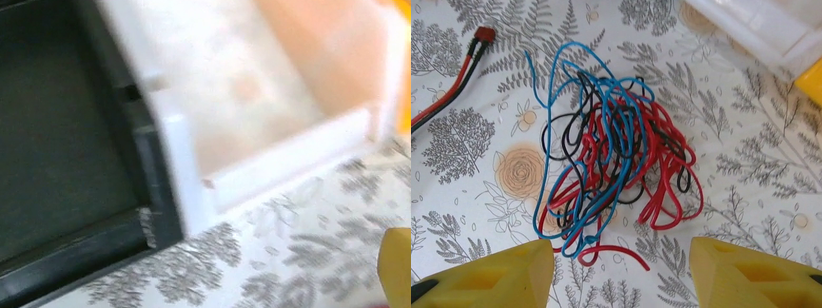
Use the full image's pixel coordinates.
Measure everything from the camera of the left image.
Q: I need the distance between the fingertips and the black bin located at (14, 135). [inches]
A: approximately 6.1 in
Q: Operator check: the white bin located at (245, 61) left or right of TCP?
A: right
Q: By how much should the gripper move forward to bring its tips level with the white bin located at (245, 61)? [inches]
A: approximately 6.7 in
